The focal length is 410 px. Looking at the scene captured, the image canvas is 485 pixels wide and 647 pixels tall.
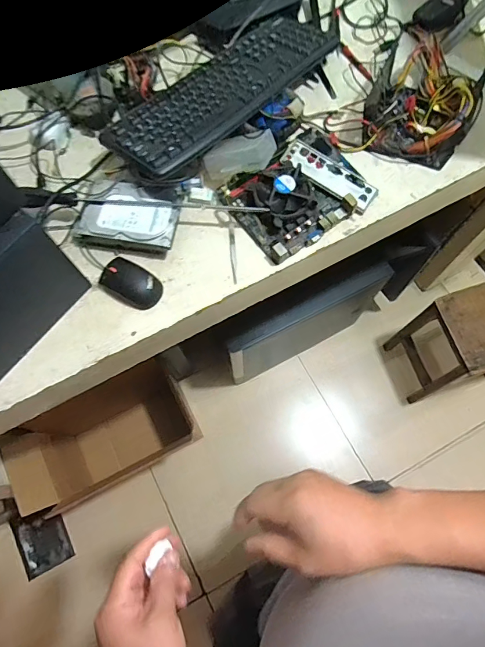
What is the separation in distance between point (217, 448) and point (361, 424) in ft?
1.57

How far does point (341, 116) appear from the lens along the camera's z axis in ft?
2.33

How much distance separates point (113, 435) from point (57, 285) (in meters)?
0.76

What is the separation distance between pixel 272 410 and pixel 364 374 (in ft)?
1.09

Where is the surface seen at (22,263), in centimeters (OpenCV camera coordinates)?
(-32.4, -8.9, 60.8)

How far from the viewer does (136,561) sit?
1.142 feet

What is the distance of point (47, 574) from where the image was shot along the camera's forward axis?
47.67 inches

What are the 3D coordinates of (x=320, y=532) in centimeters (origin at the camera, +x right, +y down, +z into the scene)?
(6.0, 16.2, 31.9)

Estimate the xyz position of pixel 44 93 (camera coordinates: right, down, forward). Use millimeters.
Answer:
(-326, -379, 679)

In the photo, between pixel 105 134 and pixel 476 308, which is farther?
pixel 476 308

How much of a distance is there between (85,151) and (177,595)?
661mm

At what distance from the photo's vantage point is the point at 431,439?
4.438ft

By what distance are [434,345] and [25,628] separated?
59.43 inches

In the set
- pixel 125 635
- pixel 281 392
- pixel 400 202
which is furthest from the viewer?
pixel 281 392

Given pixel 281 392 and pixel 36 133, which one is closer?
pixel 36 133

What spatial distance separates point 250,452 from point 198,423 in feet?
0.66

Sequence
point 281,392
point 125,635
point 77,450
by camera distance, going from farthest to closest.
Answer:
point 281,392
point 77,450
point 125,635

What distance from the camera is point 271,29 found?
28.25 inches

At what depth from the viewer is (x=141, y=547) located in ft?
1.17

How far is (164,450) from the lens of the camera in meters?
1.33

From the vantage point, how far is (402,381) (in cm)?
139.6

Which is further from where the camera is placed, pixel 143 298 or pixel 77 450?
pixel 77 450

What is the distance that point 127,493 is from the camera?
50.69 inches
